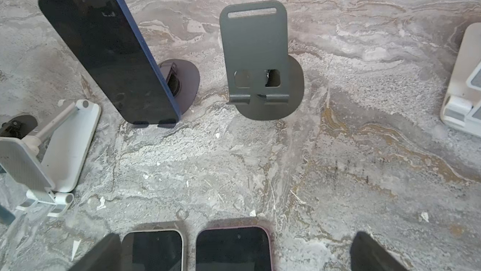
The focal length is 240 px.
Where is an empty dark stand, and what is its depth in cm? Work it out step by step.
Pixel: (258, 60)
Edge pixels: (255, 2), (270, 120)
Span in pixels = √((270 − 255)² + (120 − 2)²) = 119 px
True span ≈ 11.8 cm
Distance = focal length × true span ÷ span in pixels = 240 × 11.8 ÷ 119 = 23.8 cm
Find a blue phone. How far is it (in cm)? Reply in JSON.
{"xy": [111, 55], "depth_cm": 21.6}
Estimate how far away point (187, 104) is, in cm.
30.2
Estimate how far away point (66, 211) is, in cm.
29.0
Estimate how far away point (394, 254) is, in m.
0.193
